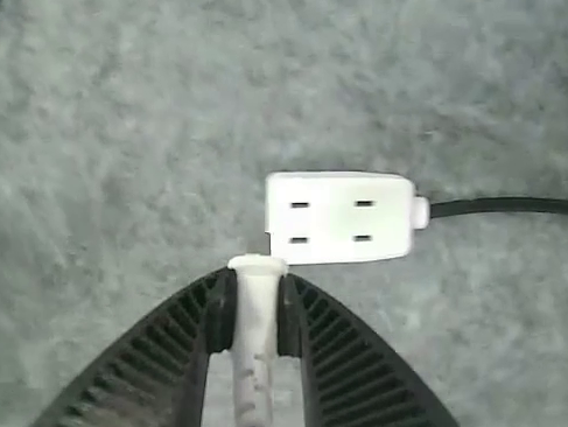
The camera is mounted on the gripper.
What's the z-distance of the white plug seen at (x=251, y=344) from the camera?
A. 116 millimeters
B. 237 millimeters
A

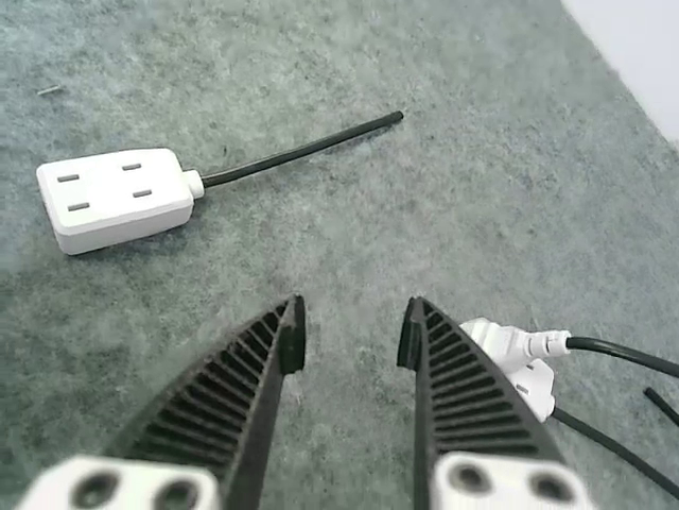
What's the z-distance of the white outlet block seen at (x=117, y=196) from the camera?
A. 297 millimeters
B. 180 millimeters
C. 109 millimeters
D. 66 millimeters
B

